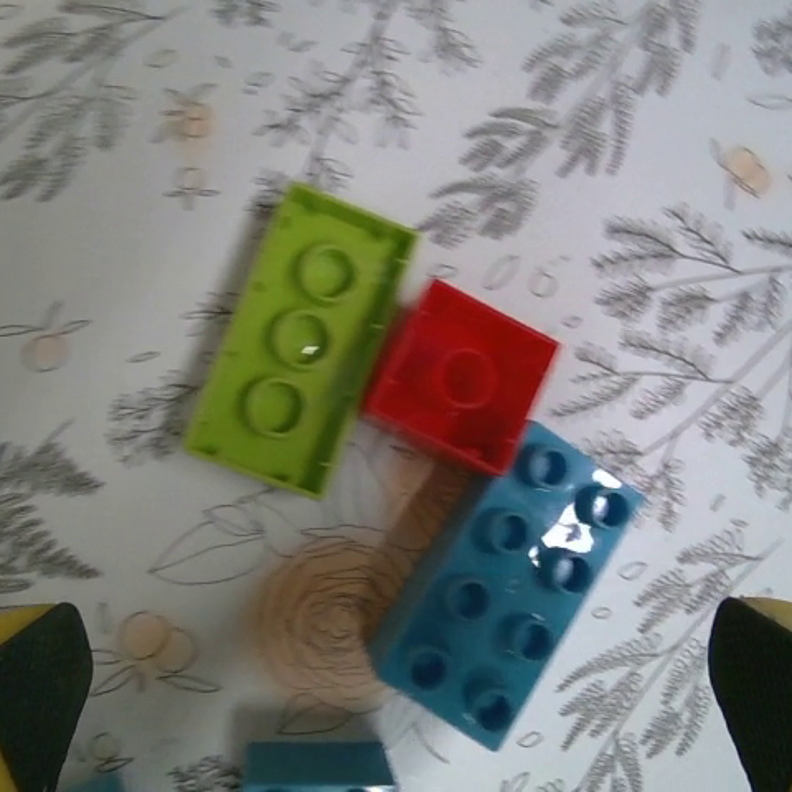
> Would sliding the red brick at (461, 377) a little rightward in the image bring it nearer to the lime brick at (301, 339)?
no
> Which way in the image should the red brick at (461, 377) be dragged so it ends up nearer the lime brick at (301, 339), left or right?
left
